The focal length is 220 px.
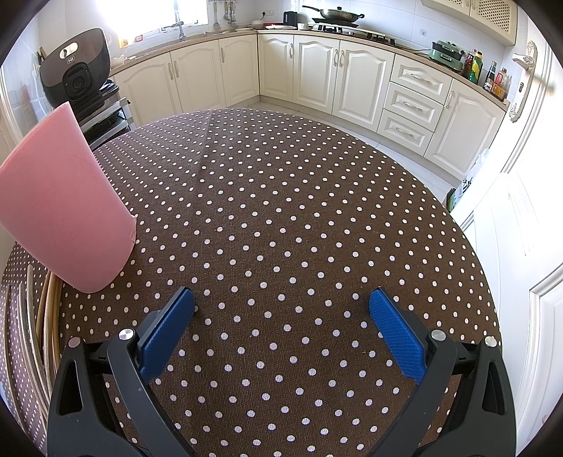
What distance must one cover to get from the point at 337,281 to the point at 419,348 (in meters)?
0.062

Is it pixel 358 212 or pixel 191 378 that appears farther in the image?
pixel 358 212

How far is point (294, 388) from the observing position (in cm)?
8.1

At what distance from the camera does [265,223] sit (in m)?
0.136

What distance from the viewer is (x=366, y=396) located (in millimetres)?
77

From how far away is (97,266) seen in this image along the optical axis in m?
0.095

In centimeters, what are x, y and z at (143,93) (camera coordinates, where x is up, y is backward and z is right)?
(87.4, -97.0, -87.8)

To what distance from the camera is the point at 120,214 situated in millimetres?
110

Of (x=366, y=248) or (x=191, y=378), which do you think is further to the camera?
(x=366, y=248)

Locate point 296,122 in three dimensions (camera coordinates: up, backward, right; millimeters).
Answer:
(117, -216, 17)

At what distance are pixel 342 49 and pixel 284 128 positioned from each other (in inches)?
57.93

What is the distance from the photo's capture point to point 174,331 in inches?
3.07

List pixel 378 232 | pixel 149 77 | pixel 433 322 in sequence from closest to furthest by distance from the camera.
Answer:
pixel 433 322 → pixel 378 232 → pixel 149 77

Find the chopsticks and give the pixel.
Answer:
(42, 330)

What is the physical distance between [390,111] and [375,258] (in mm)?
1520

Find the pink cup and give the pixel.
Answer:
(67,207)

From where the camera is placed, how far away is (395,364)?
0.280 ft

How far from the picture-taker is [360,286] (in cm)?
11.1

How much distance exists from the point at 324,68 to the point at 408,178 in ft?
5.243
